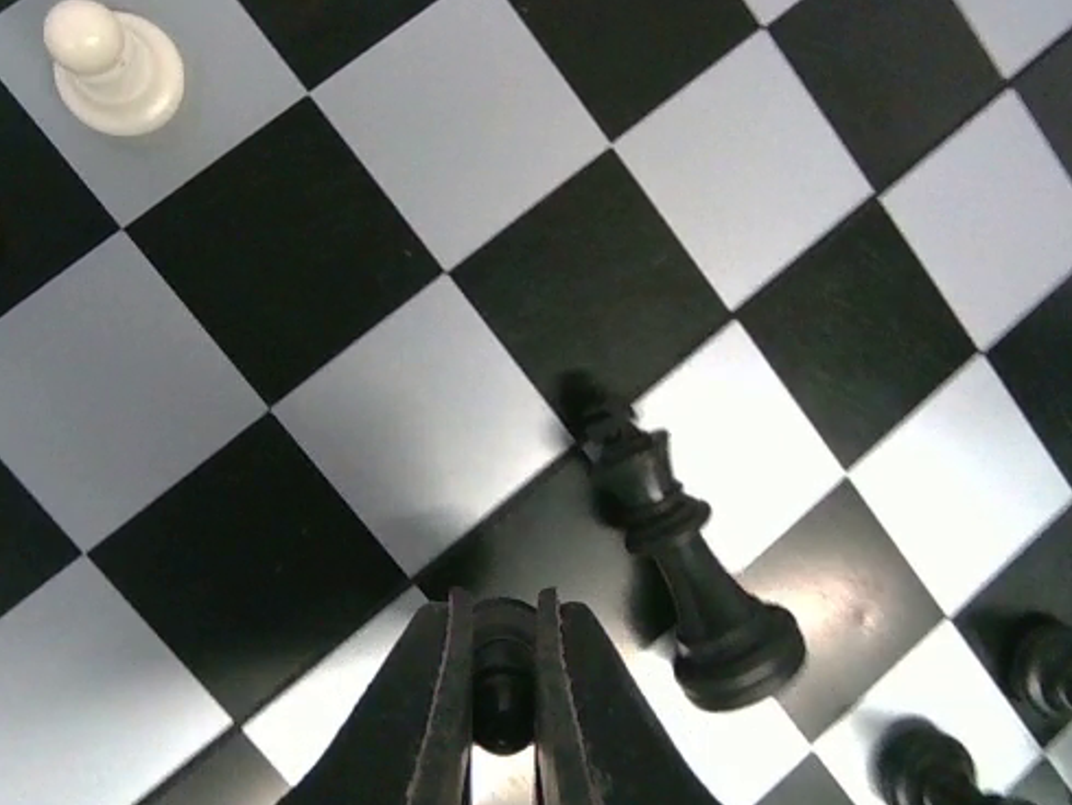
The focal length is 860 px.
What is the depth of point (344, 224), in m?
0.121
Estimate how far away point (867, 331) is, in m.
0.138
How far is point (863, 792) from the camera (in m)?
0.139
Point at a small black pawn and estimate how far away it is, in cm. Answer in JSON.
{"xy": [504, 679], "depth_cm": 9.9}
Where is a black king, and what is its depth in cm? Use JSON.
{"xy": [685, 554], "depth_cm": 12.0}
